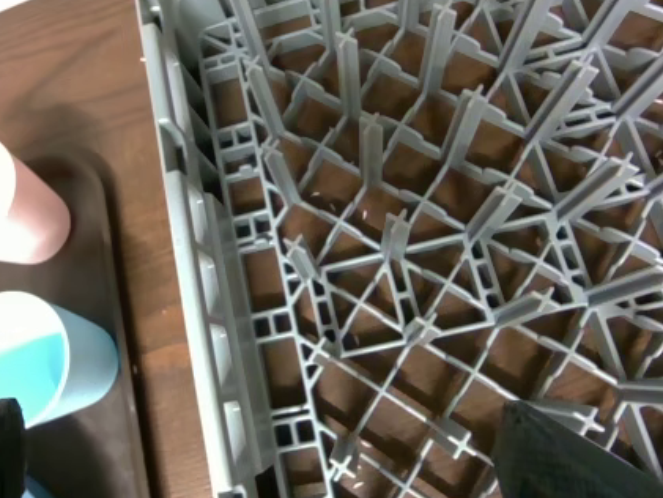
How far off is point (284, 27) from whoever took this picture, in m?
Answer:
0.377 m
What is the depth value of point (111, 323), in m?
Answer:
0.339 m
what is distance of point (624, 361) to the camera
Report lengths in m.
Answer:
0.306 m
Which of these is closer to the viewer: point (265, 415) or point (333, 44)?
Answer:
Point (265, 415)
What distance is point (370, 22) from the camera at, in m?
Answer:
0.371 m
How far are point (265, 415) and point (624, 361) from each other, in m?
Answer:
0.205 m
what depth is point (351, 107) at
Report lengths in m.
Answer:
0.338 m
